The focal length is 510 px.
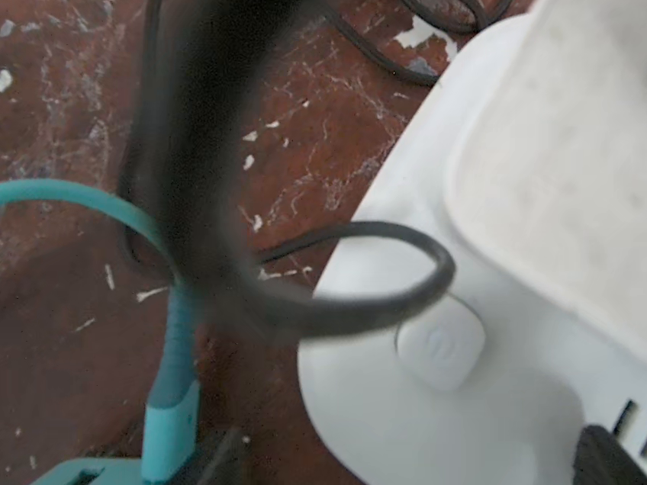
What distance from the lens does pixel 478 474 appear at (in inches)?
3.97

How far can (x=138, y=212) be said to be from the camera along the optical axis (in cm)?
13.8

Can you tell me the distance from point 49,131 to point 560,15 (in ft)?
0.437

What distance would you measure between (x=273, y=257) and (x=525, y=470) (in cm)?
7.2

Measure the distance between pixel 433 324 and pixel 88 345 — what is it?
89mm

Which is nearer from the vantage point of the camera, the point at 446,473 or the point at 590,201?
the point at 590,201

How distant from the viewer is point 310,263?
134 mm

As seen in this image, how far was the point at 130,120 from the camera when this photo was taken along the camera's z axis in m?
0.138

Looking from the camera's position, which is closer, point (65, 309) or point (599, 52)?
point (599, 52)

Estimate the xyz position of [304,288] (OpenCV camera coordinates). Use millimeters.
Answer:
(-4, 10, 135)

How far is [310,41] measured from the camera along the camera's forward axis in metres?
0.131

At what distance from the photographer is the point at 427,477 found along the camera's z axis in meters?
0.103

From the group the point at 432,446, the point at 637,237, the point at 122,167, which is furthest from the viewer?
the point at 122,167

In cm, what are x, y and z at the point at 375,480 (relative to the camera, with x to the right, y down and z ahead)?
(1.1, 4.2, 10.5)

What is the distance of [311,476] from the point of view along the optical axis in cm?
13.7

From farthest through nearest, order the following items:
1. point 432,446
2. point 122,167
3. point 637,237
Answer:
point 122,167 → point 432,446 → point 637,237

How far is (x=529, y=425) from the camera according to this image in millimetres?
99

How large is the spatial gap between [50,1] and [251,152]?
0.209ft

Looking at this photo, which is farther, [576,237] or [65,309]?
[65,309]

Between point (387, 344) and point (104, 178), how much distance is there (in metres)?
0.084

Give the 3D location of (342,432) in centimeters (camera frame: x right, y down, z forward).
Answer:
(0.5, 3.3, 10.5)

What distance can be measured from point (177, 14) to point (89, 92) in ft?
0.095

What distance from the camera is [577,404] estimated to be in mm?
97
